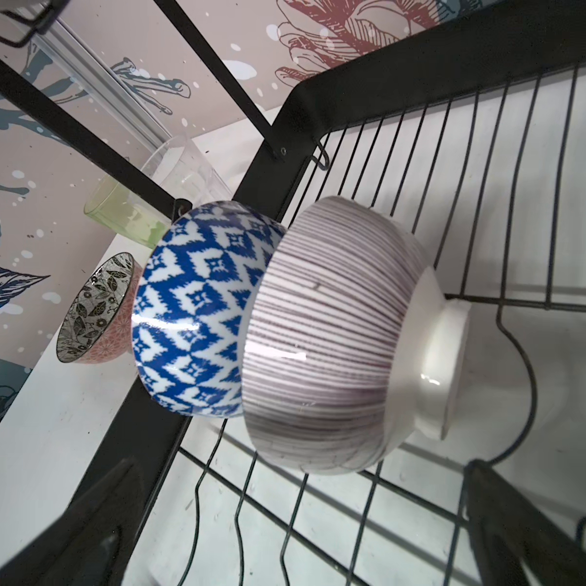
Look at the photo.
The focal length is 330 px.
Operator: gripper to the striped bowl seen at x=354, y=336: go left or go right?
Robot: right
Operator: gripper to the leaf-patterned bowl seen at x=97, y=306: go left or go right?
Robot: left
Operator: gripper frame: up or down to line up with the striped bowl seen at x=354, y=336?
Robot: up
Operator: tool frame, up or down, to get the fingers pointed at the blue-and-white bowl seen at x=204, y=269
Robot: up
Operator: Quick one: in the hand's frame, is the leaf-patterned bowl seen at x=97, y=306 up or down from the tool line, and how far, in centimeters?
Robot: down 10.4 cm
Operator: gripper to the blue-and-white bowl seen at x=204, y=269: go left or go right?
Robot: left
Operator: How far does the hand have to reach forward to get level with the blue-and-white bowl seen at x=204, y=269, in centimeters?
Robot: roughly 7.0 cm
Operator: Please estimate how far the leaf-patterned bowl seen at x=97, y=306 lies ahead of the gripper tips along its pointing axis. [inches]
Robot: roughly 10.9 in
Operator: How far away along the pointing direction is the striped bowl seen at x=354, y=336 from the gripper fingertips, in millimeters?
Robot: roughly 21 mm
